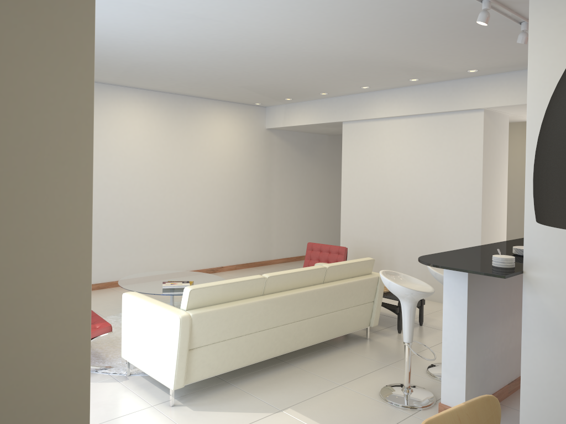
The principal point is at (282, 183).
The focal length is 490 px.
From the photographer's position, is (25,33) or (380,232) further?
(380,232)

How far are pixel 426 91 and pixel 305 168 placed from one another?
3925mm

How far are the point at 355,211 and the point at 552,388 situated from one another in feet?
17.5

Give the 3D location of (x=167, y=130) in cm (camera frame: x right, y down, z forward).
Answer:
(-197, -90, 832)

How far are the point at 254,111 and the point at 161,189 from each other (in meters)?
2.52

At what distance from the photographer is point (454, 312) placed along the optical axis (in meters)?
3.62

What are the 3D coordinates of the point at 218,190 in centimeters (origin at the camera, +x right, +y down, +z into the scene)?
(-119, 13, 906)

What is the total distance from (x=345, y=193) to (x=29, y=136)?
23.5 ft

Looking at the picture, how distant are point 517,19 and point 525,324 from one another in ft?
8.64

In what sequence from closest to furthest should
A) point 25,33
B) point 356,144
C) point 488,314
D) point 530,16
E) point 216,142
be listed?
point 25,33
point 530,16
point 488,314
point 356,144
point 216,142

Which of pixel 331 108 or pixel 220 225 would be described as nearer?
pixel 331 108

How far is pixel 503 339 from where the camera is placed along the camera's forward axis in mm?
3980

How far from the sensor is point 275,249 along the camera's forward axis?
33.0 feet

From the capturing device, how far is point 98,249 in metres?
7.55

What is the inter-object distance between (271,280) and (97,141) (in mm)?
4473

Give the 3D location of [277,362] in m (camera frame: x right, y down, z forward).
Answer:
(-0.06, 1.73, 4.69)

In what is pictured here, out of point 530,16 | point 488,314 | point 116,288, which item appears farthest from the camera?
point 116,288

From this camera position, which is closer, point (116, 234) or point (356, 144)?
point (116, 234)

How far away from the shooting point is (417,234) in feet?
24.2

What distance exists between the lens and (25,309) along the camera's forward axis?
1.49 m

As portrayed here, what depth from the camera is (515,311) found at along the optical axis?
163 inches

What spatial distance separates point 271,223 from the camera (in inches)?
393

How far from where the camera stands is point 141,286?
6.03 metres
